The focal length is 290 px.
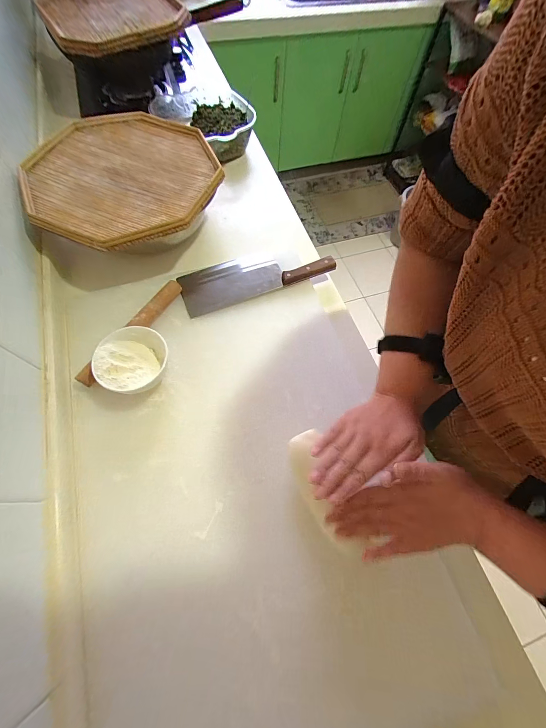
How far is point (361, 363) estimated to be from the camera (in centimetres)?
53.0

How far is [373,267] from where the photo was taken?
166.1cm

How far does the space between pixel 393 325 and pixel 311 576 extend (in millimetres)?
359

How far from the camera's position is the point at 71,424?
475 mm

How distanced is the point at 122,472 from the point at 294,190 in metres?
1.93

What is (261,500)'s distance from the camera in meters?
0.44

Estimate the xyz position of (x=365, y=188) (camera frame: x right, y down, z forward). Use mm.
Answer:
(617, -1164, 1950)

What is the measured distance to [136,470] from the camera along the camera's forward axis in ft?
1.48

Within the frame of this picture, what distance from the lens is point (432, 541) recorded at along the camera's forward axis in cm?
34.1

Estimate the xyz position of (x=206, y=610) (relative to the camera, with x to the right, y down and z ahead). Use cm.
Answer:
(-8.8, 32.8, 39.0)

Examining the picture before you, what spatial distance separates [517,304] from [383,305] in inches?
55.28

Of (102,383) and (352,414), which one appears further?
(102,383)

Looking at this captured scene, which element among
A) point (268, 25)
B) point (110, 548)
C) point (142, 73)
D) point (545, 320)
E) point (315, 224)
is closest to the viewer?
point (545, 320)

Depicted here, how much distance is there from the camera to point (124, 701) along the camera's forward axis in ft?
1.15

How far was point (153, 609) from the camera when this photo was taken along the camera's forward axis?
0.39m

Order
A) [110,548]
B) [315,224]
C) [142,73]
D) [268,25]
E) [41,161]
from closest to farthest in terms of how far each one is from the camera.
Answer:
[110,548] < [41,161] < [142,73] < [268,25] < [315,224]

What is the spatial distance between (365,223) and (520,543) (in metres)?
1.87

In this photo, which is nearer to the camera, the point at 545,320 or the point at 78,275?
the point at 545,320

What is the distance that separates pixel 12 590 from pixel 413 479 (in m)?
0.53

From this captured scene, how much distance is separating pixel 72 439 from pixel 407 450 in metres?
0.50

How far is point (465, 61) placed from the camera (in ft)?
4.95

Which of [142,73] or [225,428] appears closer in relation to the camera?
[225,428]

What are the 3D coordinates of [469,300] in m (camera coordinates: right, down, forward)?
(0.180, -0.059, 0.269)
